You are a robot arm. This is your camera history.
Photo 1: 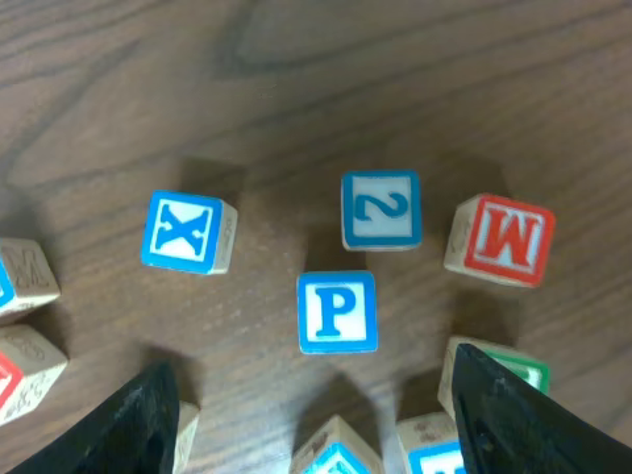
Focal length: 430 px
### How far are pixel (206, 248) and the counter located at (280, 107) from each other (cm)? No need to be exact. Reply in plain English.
The distance is about 8 cm.

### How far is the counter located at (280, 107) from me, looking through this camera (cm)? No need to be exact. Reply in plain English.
Maybe 21 cm.

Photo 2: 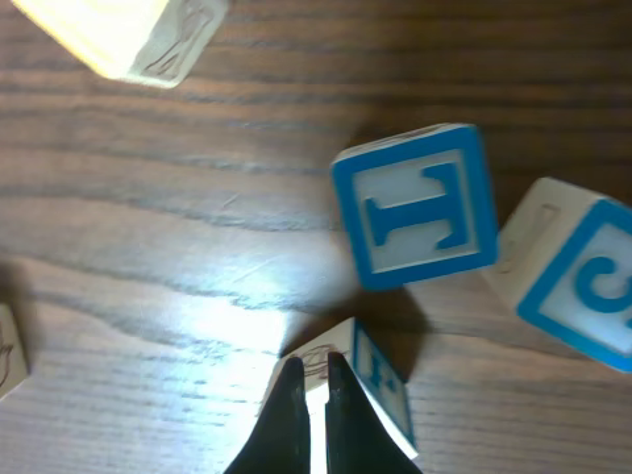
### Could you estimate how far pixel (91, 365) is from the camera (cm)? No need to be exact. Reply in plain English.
That's 15 cm.

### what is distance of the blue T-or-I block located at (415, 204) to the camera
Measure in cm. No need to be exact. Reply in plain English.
That's 9 cm.

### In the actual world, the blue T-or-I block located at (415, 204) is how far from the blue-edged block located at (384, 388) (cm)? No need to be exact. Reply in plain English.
Roughly 6 cm in a straight line.

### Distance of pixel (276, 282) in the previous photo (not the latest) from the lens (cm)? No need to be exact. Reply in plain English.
The depth is 20 cm.

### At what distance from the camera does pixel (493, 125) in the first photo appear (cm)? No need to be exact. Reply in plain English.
It's 20 cm away.

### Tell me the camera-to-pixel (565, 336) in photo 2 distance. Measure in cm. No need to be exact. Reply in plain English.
About 9 cm.

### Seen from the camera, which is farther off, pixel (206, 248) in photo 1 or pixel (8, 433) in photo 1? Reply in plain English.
Pixel (8, 433) in photo 1 is further away.

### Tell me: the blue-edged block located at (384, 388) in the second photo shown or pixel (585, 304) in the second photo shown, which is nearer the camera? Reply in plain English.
The closer one is pixel (585, 304) in the second photo shown.

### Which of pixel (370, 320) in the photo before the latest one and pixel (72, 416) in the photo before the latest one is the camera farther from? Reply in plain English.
Pixel (72, 416) in the photo before the latest one is further.

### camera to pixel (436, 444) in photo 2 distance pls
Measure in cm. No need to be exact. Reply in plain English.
Pixel (436, 444) in photo 2 sits about 14 cm away.

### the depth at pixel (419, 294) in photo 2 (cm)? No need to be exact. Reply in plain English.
Somewhere near 13 cm.

